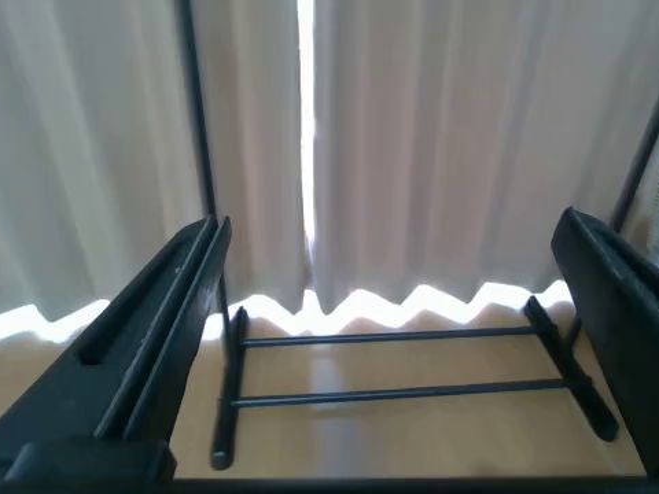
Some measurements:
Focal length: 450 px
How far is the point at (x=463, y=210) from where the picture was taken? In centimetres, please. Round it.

approximately 101 centimetres

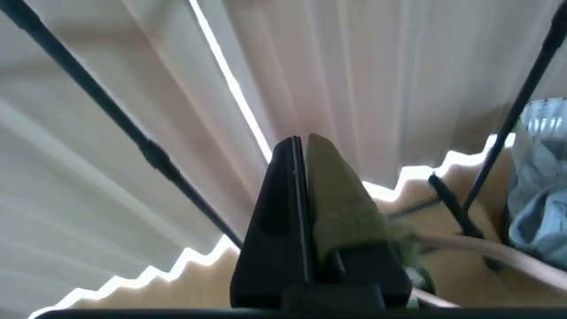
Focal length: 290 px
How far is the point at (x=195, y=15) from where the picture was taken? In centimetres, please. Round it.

approximately 48 centimetres

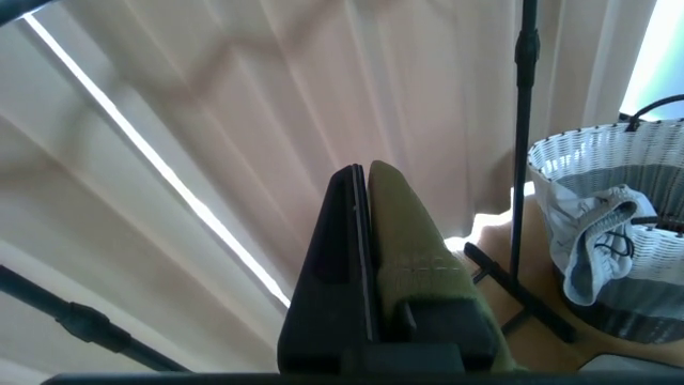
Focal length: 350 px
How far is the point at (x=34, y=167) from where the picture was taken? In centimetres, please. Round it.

approximately 48 centimetres

